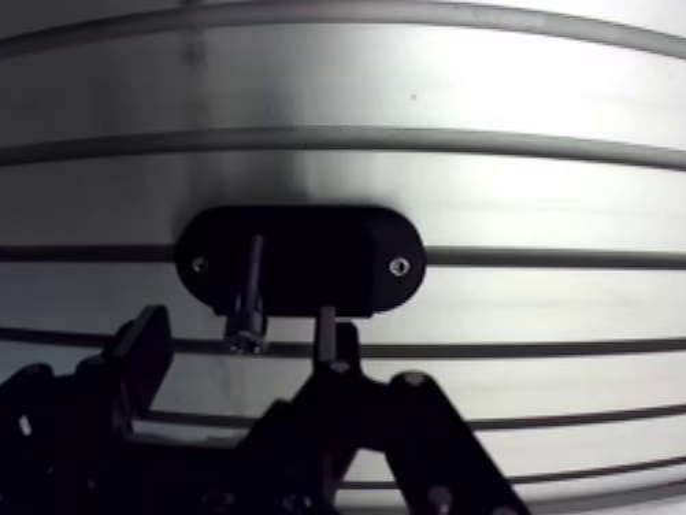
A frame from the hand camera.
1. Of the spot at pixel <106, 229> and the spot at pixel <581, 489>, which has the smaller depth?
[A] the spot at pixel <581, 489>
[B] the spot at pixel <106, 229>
B
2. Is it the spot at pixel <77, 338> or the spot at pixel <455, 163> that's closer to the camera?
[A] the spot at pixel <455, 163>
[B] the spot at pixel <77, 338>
A
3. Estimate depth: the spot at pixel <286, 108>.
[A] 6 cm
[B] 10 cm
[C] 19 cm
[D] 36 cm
C
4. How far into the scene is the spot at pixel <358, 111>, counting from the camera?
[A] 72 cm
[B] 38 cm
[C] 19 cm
C
